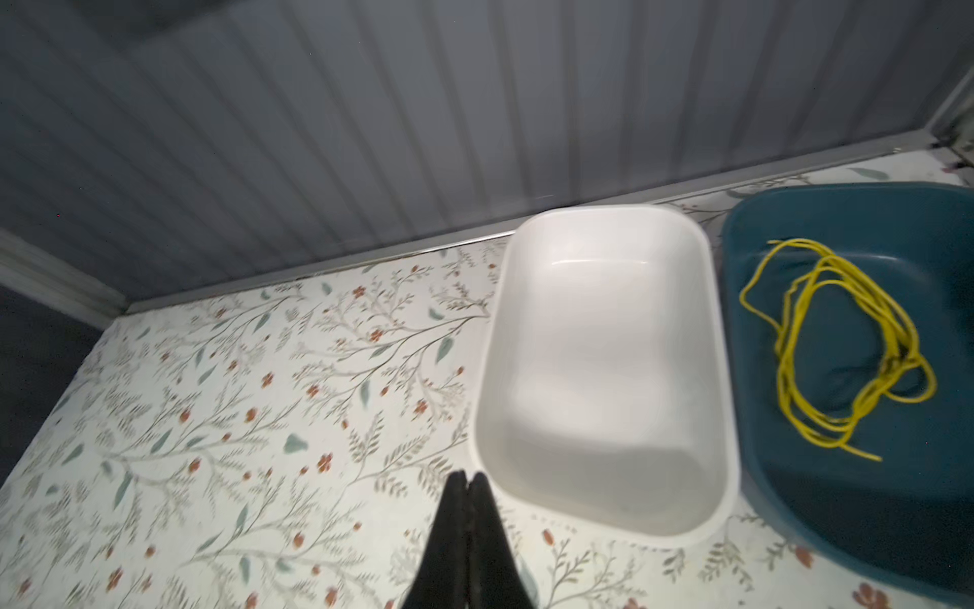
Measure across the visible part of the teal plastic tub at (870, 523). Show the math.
True size ≈ 24.5 cm
Edges: (848, 184), (848, 567)
Size in pixels = 567 − 184 = 383 px
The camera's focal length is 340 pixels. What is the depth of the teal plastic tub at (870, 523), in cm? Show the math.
Distance = focal length × true size ÷ size in pixels = 340 × 24.5 ÷ 383 = 21.7 cm
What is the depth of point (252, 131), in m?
0.374
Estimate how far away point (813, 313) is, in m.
0.270
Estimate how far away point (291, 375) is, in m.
0.407
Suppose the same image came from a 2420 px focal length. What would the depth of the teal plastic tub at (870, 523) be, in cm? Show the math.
Distance = focal length × true size ÷ size in pixels = 2420 × 24.5 ÷ 383 = 154.8 cm
